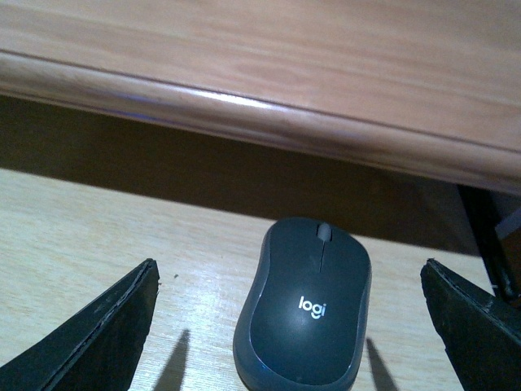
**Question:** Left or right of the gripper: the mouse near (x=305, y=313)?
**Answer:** Pretty sure it's right.

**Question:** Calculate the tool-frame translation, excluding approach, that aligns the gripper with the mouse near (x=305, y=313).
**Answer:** It's 1.1 centimetres right and 3.9 centimetres down in the gripper's frame.

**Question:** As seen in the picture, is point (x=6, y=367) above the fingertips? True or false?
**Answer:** False.

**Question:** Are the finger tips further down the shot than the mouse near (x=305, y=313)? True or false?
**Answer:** False.

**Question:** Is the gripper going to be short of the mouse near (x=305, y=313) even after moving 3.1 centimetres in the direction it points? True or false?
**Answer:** false

